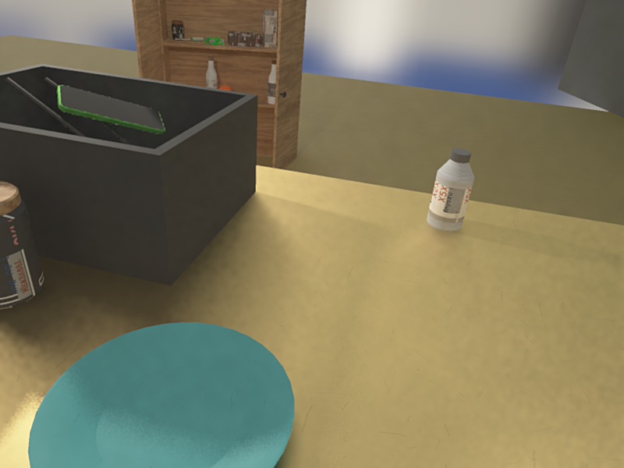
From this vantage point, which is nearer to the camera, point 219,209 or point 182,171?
point 182,171

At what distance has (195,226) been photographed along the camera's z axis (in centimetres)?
61.9

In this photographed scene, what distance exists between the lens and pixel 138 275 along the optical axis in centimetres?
58.8

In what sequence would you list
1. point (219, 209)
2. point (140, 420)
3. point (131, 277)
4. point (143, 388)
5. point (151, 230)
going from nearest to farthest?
point (140, 420), point (143, 388), point (151, 230), point (131, 277), point (219, 209)

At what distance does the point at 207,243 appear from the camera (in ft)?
2.199

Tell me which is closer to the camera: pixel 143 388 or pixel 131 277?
pixel 143 388

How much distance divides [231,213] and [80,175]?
0.805 ft

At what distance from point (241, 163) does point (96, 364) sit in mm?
389

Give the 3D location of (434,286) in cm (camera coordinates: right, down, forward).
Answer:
(16.2, 7.0, 62.5)

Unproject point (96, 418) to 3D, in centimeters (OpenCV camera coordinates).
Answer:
(-18.5, 15.8, 40.6)

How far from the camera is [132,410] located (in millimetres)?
416

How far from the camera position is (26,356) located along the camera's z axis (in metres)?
0.466

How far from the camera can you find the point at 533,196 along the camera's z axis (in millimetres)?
2620

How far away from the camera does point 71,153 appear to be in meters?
0.526

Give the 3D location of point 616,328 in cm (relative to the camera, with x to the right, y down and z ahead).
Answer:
(37.2, 11.6, 57.7)

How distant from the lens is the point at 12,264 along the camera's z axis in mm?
502

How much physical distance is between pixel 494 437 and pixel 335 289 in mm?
249

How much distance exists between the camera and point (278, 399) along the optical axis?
42.3 cm

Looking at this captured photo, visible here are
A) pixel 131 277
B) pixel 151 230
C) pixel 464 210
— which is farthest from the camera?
pixel 464 210

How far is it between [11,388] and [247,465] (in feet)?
0.775

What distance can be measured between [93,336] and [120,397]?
9.8 cm

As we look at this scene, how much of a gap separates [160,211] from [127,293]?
0.112 meters

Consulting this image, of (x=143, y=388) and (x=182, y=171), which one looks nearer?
(x=143, y=388)
